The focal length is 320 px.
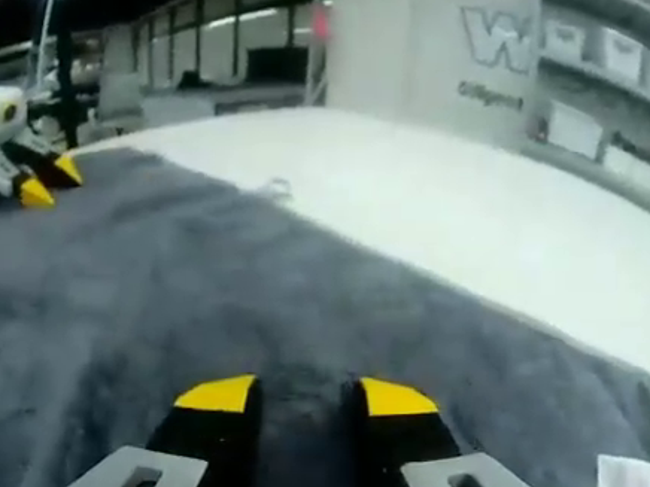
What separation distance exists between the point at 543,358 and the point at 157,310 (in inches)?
8.15

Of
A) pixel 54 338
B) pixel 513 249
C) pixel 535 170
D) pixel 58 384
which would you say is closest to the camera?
pixel 58 384

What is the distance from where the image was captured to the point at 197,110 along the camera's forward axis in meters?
1.935

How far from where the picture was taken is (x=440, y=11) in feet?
6.034

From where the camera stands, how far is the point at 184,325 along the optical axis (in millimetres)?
140

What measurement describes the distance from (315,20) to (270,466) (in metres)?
2.788

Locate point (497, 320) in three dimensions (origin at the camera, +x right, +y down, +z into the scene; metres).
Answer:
(0.100, 0.045, 0.160)

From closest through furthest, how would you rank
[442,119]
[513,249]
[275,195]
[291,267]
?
[291,267] → [513,249] → [275,195] → [442,119]

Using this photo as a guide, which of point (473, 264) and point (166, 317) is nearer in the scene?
point (166, 317)

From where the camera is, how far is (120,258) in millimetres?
180

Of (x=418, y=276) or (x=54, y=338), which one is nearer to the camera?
(x=54, y=338)

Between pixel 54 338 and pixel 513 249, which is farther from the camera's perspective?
pixel 513 249

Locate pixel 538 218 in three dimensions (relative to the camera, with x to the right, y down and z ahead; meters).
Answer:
(0.254, -0.028, 0.312)

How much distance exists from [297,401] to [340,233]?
14.5 centimetres

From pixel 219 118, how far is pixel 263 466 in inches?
31.15

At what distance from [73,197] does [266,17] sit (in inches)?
160.53

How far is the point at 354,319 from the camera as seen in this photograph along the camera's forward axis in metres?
0.157

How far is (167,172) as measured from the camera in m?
0.337

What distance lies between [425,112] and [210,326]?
8.367 ft

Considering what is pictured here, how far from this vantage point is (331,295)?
0.172m

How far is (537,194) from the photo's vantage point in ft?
1.305

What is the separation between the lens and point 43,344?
10.6 cm

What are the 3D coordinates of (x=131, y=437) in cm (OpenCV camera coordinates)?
(-6.9, 7.2, 8.4)
